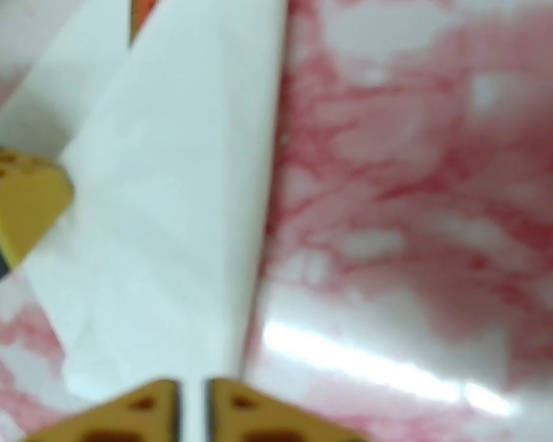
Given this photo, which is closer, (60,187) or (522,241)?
(522,241)

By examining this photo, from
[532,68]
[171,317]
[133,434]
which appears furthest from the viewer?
[171,317]

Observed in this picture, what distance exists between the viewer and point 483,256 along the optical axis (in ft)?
0.379

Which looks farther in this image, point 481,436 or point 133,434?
point 481,436

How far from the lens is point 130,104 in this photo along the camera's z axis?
14.6cm

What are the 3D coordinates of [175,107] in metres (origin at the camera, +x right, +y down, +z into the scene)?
(-0.031, -0.036, 0.141)

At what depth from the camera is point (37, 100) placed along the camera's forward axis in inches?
7.28

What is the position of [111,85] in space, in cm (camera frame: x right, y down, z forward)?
(-5.7, -4.7, 15.0)

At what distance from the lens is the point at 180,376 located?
0.161 metres

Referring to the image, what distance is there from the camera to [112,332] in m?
0.173

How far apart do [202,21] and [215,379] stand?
0.101m

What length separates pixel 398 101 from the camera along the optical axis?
4.74 inches

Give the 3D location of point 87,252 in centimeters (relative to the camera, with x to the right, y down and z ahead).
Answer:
(-7.5, 1.4, 17.6)

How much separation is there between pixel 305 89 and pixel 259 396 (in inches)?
3.42

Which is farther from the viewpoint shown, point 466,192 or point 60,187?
point 60,187

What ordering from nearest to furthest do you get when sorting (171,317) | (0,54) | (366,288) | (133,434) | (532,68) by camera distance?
(133,434)
(532,68)
(366,288)
(171,317)
(0,54)

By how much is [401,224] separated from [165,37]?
91mm

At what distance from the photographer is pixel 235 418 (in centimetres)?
7.4

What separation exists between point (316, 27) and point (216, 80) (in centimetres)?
3.4

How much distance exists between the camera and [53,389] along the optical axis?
20.8 cm

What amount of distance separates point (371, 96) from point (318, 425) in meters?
0.087

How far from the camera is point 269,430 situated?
7.3 centimetres

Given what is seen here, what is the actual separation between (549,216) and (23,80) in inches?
8.67
